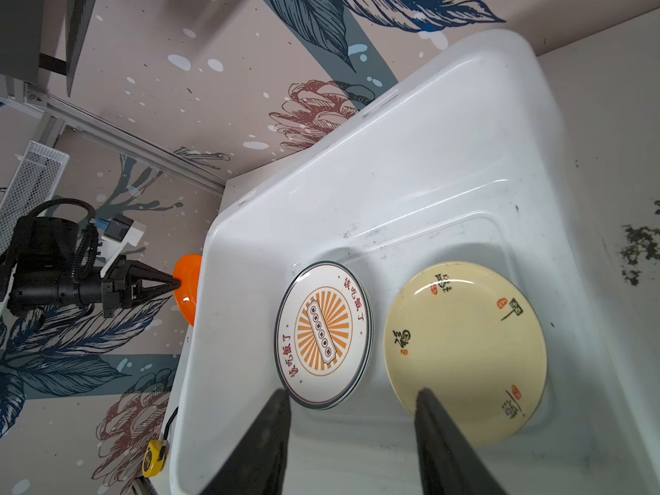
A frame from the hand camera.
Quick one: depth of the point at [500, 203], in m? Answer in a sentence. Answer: The distance between the lens and the point at [500, 203] is 0.284 m.
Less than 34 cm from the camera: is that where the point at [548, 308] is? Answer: Yes.
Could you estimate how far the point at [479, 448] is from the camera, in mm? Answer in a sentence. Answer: Looking through the camera, the point at [479, 448] is about 245 mm away.
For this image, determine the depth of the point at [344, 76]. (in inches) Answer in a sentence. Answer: The point at [344, 76] appears at a camera distance of 16.3 in.
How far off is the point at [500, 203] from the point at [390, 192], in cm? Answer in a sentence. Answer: The point at [390, 192] and the point at [500, 203] sit about 11.9 cm from each other.
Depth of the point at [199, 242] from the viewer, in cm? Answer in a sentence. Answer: Along the camera's viewing axis, the point at [199, 242] is 84.3 cm out.
